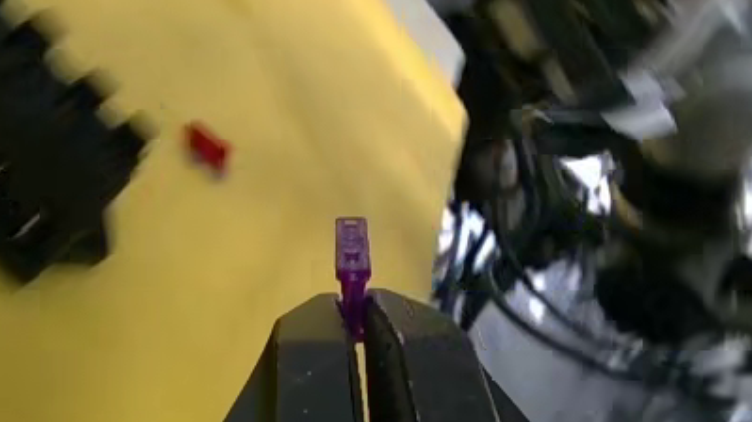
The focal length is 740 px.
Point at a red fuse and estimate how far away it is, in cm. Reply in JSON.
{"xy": [208, 147], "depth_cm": 27.2}
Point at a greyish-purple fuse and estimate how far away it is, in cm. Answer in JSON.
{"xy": [349, 251], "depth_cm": 10.0}
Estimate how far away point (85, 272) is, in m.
0.204
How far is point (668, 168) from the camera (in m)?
0.350
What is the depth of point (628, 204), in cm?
38.5
